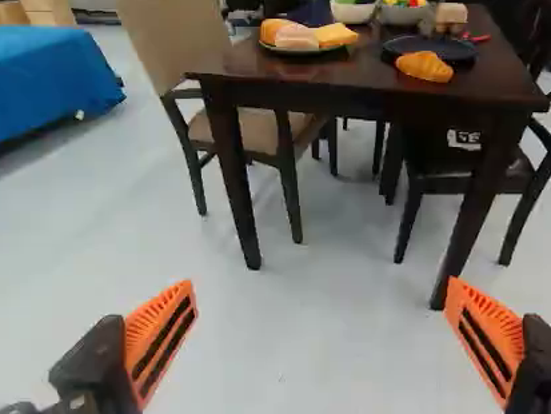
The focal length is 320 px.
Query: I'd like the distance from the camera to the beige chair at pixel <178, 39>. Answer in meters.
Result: Approximately 1.079 m
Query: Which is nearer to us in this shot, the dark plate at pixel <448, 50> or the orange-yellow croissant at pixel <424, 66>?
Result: The orange-yellow croissant
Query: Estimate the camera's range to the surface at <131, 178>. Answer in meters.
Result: Approximately 1.710 m
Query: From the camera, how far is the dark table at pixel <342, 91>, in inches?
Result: Approximately 25.9 in
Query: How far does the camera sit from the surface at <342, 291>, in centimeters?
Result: Approximately 102.7 cm
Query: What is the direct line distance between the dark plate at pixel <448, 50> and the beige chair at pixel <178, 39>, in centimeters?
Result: Approximately 81.1 cm
